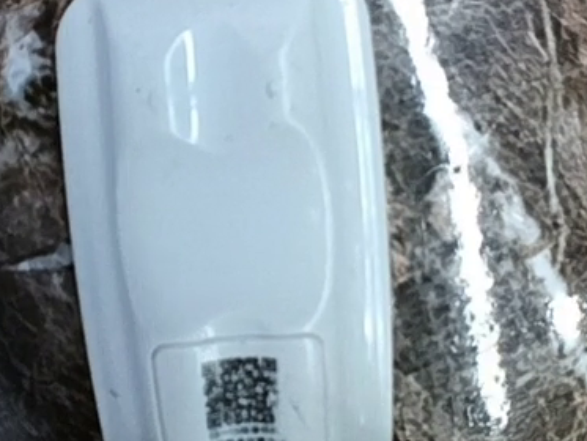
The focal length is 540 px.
Input: For this image, determine the depth of the spot at (509, 255). Reply in plain English.
Output: Roughly 9.9 centimeters.
Input: Now determine: the spot at (230, 281) or the spot at (518, 339), which is farther from the camera? Reply in plain English.
Output: The spot at (518, 339) is further.
Input: Camera-to-spot at (170, 103) range? Reply in plain English.
Output: Its depth is about 7.1 centimeters.
Input: How far away from the viewer does the spot at (425, 48) sit? Reply in plain English.
Output: I'd say 9.3 centimeters.
Input: What's the depth to the spot at (557, 251)? Reply in plain English.
Output: It's about 10.0 centimeters away.
